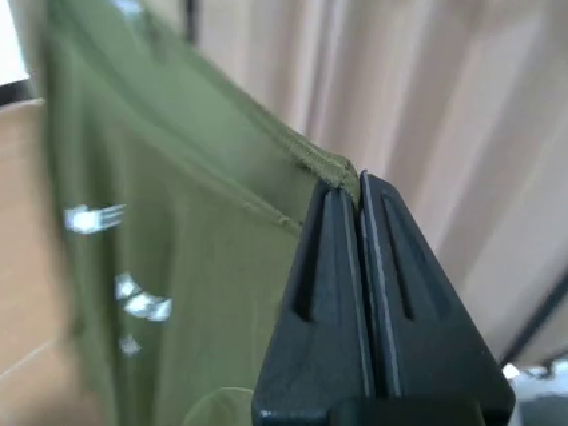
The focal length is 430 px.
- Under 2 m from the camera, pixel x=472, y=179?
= yes
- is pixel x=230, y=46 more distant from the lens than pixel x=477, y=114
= yes
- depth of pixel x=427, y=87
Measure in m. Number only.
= 0.777
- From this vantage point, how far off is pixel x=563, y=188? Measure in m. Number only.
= 0.741
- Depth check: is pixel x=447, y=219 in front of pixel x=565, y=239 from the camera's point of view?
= no
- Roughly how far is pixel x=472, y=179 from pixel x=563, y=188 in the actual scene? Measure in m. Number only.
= 0.163
